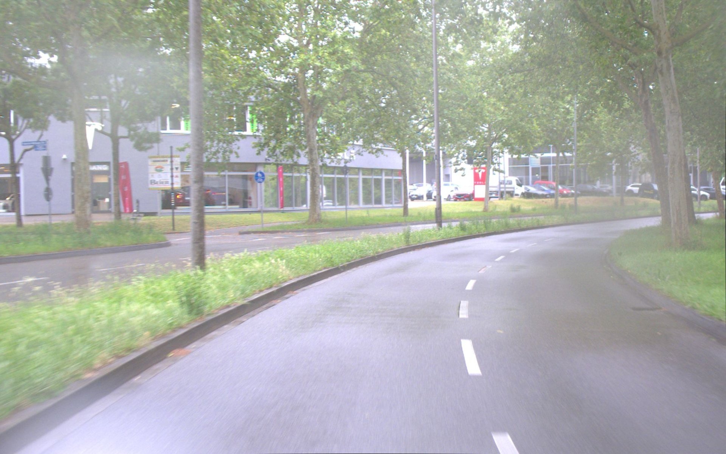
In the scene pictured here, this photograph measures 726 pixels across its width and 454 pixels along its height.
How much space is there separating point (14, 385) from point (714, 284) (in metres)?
15.4

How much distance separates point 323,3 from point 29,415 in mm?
51680

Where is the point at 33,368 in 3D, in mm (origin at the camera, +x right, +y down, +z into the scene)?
(-2398, 1067, 9511)

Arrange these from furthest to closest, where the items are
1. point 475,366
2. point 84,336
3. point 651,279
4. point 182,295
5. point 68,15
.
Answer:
point 68,15 > point 651,279 > point 182,295 > point 475,366 > point 84,336

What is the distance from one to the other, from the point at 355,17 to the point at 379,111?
5241 millimetres

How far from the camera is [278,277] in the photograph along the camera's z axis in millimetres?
21373

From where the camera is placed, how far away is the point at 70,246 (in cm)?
3484

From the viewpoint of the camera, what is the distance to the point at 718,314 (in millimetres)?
17153

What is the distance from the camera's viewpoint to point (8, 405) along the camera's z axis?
831 cm

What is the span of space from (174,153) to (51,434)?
68.7 m

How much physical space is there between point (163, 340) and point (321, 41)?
179ft

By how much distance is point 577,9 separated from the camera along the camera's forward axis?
3802cm

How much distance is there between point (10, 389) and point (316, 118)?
57.3m

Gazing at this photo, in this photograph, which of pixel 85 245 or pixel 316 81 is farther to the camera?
pixel 316 81

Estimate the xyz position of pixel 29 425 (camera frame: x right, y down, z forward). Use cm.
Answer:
(-209, 127, 815)

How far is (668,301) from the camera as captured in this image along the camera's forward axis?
2091 centimetres

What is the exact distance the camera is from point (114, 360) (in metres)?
10.9

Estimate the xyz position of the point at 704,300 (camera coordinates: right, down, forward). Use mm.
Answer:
(4997, 1133, 18841)

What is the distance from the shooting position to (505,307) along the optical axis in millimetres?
19944

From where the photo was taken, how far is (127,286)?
57.4ft

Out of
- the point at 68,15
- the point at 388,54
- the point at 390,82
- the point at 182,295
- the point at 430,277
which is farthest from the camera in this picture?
the point at 390,82

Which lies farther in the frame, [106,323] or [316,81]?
[316,81]

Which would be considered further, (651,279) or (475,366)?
(651,279)
